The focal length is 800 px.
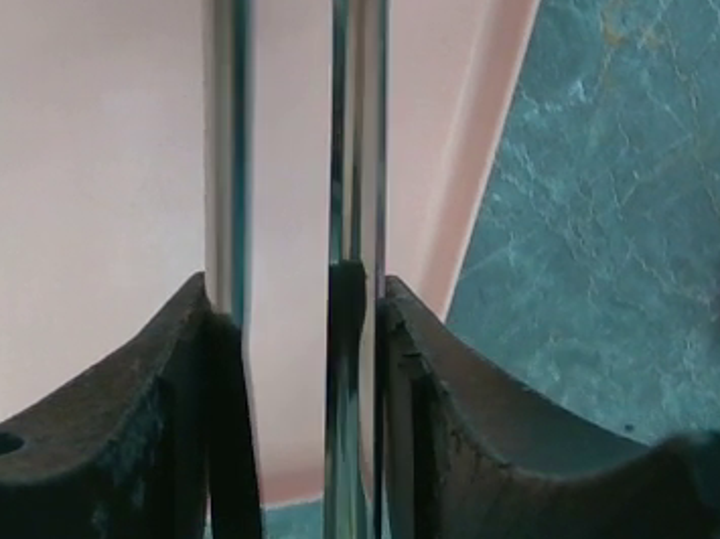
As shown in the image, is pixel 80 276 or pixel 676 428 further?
pixel 676 428

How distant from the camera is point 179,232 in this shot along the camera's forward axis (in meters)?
0.223

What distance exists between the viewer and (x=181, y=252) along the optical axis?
22.8 cm

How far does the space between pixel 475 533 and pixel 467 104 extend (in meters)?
0.188

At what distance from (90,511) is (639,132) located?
0.257 m

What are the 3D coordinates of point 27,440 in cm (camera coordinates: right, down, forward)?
(-3.2, 1.6, 7.5)

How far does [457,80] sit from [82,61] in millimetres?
107

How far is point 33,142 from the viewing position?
0.628 ft

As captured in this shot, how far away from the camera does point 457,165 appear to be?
24.7 cm

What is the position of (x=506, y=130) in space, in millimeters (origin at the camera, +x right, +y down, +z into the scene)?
(46, -45, 254)

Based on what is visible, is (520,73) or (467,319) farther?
(467,319)

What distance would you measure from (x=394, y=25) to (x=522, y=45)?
36 mm

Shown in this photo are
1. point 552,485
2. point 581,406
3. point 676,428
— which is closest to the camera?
point 552,485

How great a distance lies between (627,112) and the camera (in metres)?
0.270

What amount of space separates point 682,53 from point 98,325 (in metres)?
0.207

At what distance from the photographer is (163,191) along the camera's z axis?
0.702 feet

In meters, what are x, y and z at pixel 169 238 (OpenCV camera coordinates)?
(-0.054, -0.009, 0.224)

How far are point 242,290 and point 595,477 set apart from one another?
0.671ft

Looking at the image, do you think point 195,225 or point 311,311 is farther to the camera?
point 311,311

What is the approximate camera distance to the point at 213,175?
0.217 meters

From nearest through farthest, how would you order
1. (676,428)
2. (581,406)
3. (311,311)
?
(311,311)
(581,406)
(676,428)

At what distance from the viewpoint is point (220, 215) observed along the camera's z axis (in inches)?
8.87

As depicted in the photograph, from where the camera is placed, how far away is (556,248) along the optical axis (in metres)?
0.296
